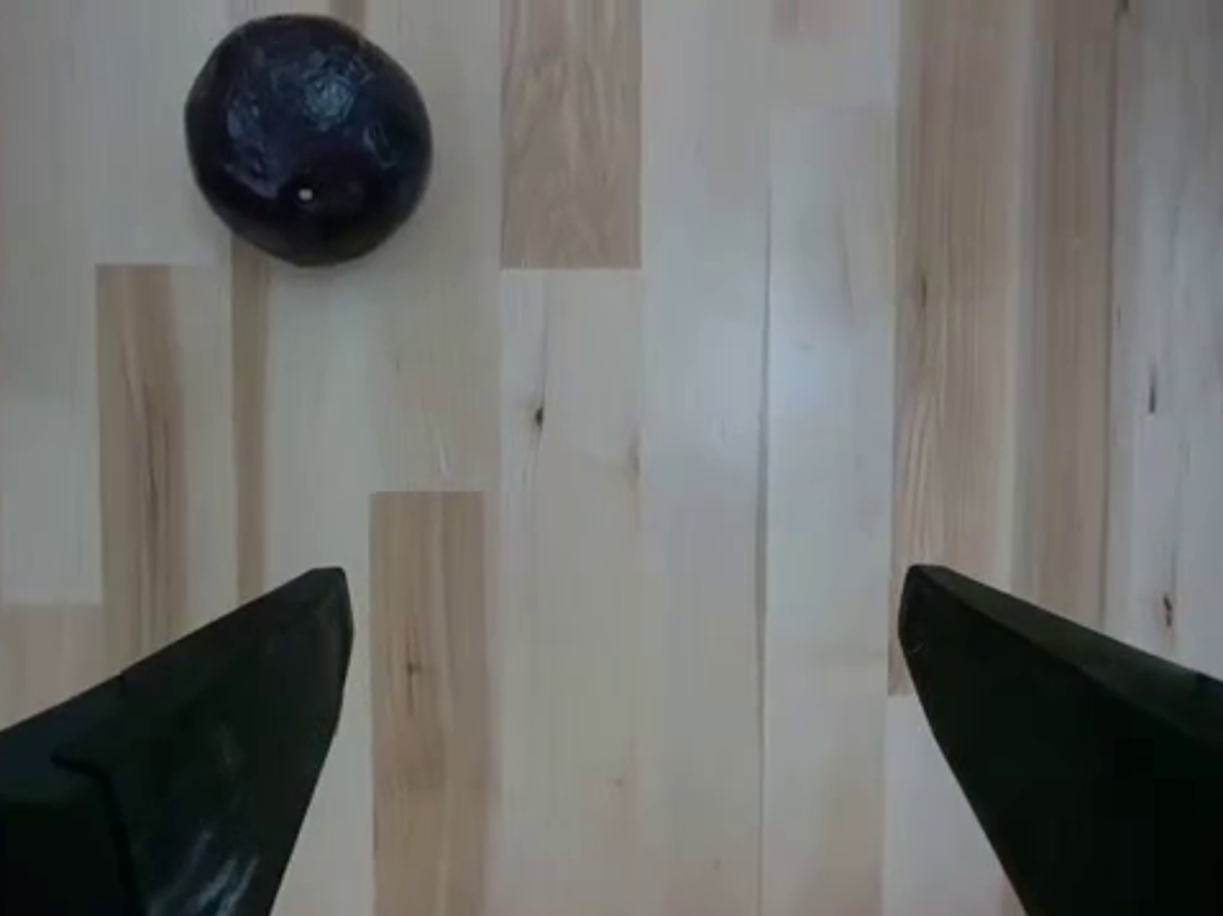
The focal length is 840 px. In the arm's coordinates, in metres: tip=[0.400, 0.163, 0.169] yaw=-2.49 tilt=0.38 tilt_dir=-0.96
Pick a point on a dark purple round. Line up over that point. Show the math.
Dark purple round: pixel (310, 129)
Where the gripper would land: (573, 529)
Offset right in the image ≈ -0.072 m
Offset up in the image ≈ 0.107 m
Image right, in the arm's axes = (cos(yaw), sin(yaw)) = (cos(-2.49), sin(-2.49)) = (-0.795, -0.606)
Image up, in the arm's axes = (-sin(yaw), cos(yaw)) = (0.606, -0.795)
Move = offset right · image right + offset up · image up = -0.072 · (-0.795, -0.606) + 0.107 · (0.606, -0.795) = (0.122, -0.041) m
Goal = tip + move = (0.400, 0.163) + (0.122, -0.041) = (0.522, 0.122) m
Length of the move = √(0.122² + (-0.041)²) = 0.129 m
Lined up before moving (within 0.02 m)? 0.129 ≥ 0.02, so no
